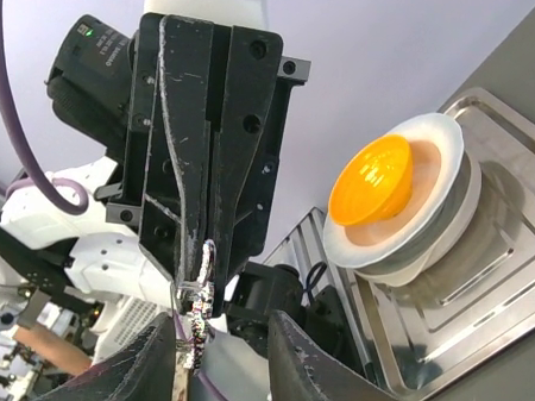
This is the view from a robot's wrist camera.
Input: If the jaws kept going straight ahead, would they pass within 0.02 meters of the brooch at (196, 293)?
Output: yes
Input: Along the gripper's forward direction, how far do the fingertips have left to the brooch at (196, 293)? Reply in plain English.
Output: Counting only the direction the gripper points, the brooch at (196, 293) is ahead of the jaw tips by 0.006 meters.
